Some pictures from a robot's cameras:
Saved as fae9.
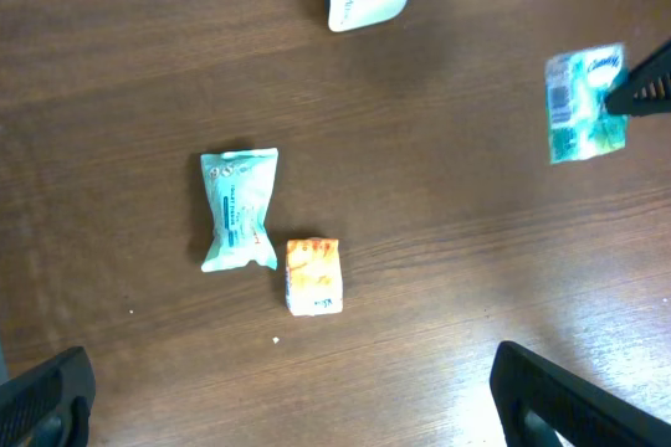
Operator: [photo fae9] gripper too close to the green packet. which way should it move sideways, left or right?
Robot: left
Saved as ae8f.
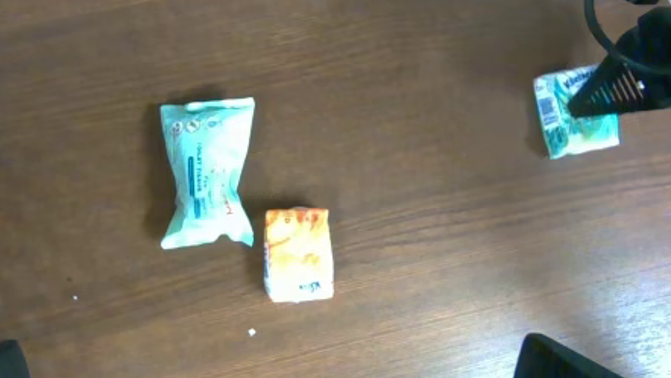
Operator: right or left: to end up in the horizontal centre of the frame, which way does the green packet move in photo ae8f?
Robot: left
